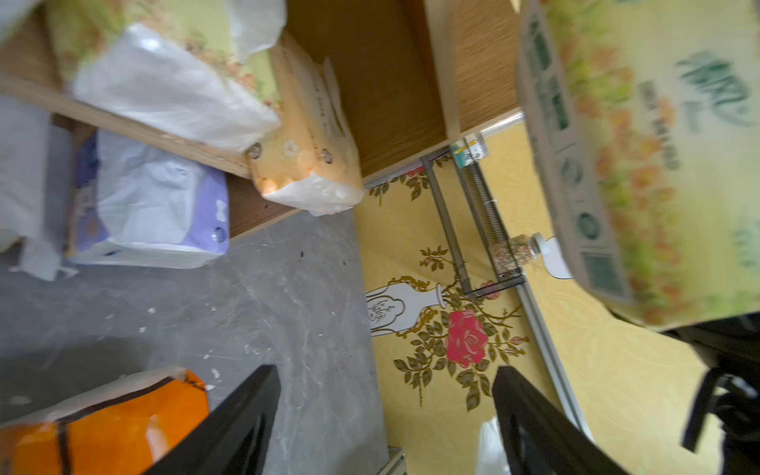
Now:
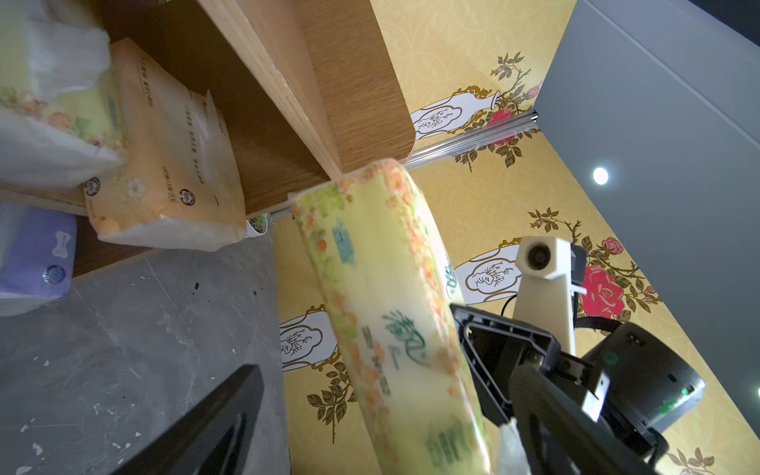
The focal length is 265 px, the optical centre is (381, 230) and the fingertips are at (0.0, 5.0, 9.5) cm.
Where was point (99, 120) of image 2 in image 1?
[269, 83]
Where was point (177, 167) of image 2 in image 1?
[316, 129]
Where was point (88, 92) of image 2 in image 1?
[263, 55]
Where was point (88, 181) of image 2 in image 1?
[252, 146]
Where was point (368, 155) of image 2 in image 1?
[484, 104]
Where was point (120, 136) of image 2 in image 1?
[279, 99]
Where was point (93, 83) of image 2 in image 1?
[273, 41]
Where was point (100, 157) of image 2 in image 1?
[269, 118]
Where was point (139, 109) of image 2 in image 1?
[285, 75]
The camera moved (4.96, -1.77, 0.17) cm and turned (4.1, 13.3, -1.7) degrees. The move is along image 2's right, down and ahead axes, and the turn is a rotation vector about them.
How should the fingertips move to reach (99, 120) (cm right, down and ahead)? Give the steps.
Match in image 1: (269, 83)
Lens distortion: small
Corrected for the turn = (269, 83) rotated by (-4.1, -13.3, 1.7) degrees = (198, 85)
Shift in x = 198 − 99 = 99 px
Pixels from centre = 198 − 381 = -183 px
Depth = (focal length × move right − pixels from centre × move ahead) / shift = (265 × 4.96 − (-183) × 0.17) / 99 = (1314.4 − (-31.11)) / 99 = 1345.51 / 99 = 13.6 cm
Right of the camera ≈ -14.5 cm
Down from the camera ≈ -5.2 cm
Offset = (right, down, depth) − fingertips = (-14.5, -5.2, 13.6) − (0.0, 5.0, 9.5) = (-14.5, -10.2, 4.1) cm
Would closing now pinch that exact spot? no
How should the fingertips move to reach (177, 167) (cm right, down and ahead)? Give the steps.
Match in image 1: (316, 129)
Lens distortion: small
Corrected for the turn = (316, 129) rotated by (-4.1, -13.3, 1.7) degrees = (251, 140)
Shift in x = 251 − 177 = 74 px
Pixels from centre = 251 − 381 = -130 px
Depth = (focal length × move right − pixels from centre × move ahead) / shift = (265 × 4.96 − (-130) × 0.17) / 74 = (1314.4 − (-22.1)) / 74 = 1336.5 / 74 = 18.1 cm
Right of the camera ≈ -14.0 cm
Down from the camera ≈ -4.0 cm
Offset = (right, down, depth) − fingertips = (-14.0, -4.0, 18.1) − (0.0, 5.0, 9.5) = (-14.0, -9.0, 8.6) cm
Would closing now pinch that exact spot? no
